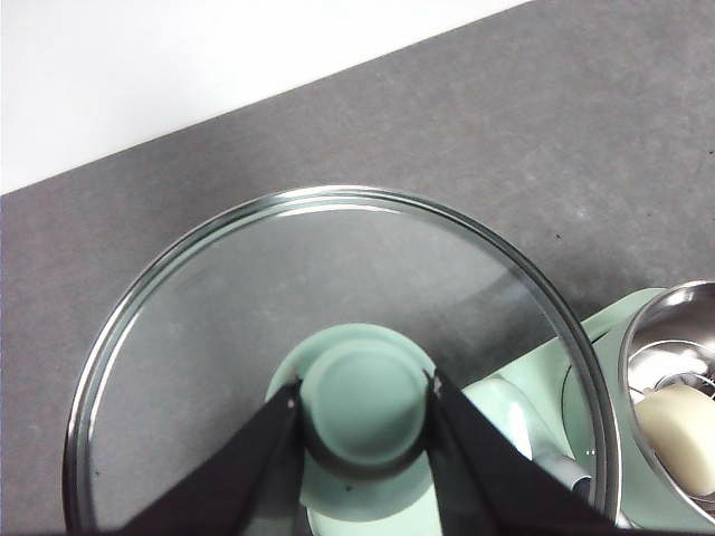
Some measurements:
From the camera's viewpoint, the farther of the point at [132, 297] and the lid located at [336, 336] is the point at [132, 297].
From the camera's viewpoint, the farther of the point at [430, 396] and the point at [107, 94] is the point at [107, 94].
From the camera's viewpoint, the farther of the point at [76, 393] and the point at [175, 321] is the point at [175, 321].
The point at [60, 383] sits 42cm from the camera.
Taking depth into account, the point at [132, 297] and the point at [76, 393] are 3cm apart.
In camera coordinates, the point at [140, 424] has a depth of 41cm.
